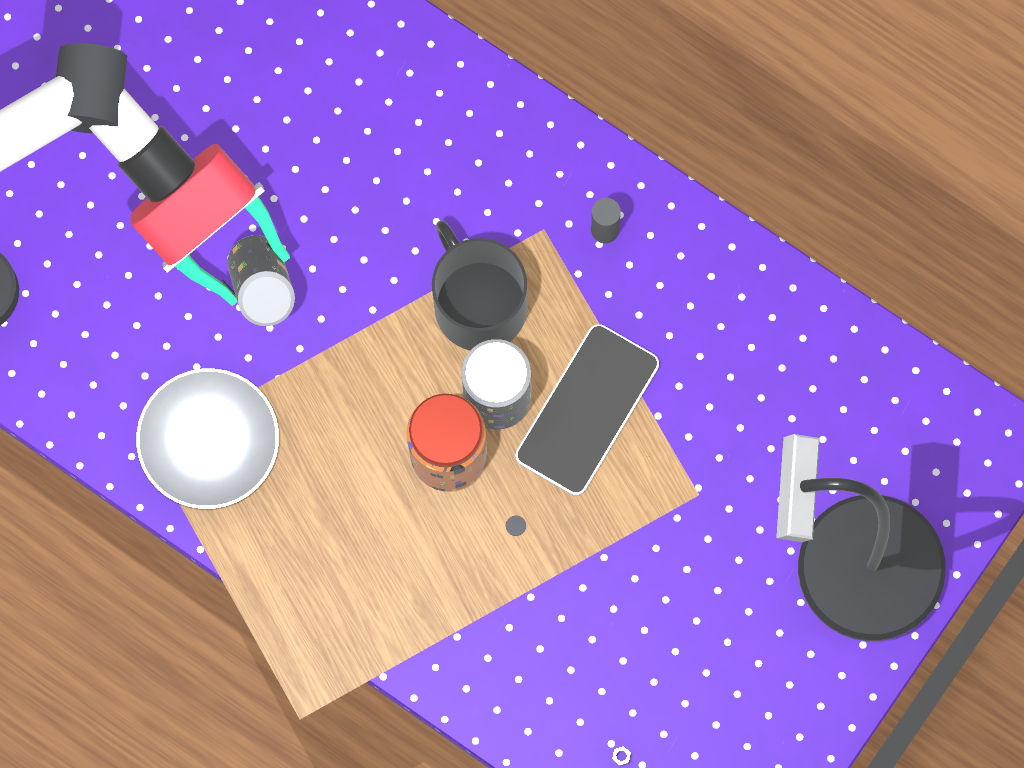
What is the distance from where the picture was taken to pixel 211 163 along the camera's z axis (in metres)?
3.96

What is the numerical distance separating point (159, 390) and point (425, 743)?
978 millimetres

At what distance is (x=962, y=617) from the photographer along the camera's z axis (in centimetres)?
503.5

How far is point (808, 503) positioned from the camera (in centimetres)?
373.2

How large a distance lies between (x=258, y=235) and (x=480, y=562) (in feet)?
1.26

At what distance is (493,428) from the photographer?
416.8 cm

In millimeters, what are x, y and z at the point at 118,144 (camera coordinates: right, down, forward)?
(-363, -221, 3953)

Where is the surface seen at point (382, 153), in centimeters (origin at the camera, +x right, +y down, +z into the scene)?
(-12.8, -22.8, 423.2)

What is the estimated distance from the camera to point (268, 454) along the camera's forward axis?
4154 mm

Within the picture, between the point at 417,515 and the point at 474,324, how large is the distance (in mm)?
197

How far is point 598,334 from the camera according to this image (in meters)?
4.19

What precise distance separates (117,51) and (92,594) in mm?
1245

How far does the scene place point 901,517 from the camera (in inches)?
162.94

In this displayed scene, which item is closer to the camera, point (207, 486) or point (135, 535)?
point (207, 486)

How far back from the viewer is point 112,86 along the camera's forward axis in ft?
12.91

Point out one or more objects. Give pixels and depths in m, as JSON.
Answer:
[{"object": "coin", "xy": [515, 525], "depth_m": 4.156}, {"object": "can", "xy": [260, 282], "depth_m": 3.964}]

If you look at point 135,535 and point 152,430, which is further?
point 135,535
